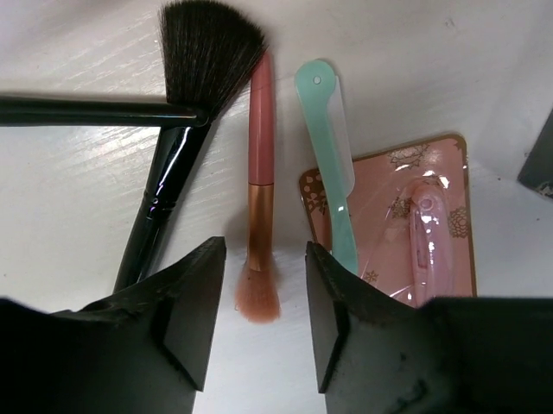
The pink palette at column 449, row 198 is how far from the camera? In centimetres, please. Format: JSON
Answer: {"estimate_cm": 14.8}
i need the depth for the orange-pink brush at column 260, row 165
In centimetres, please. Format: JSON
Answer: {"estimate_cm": 14.2}
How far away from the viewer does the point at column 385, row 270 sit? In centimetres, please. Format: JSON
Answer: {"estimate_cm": 16.2}
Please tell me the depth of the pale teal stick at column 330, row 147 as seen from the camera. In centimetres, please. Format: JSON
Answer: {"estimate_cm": 13.9}
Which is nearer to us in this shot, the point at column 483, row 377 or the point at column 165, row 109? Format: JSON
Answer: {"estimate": "point at column 483, row 377"}
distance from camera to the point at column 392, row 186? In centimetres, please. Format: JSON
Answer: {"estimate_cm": 14.7}
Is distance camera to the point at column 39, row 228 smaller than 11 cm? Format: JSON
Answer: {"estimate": false}
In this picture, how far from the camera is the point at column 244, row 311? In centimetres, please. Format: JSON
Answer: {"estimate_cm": 16.7}
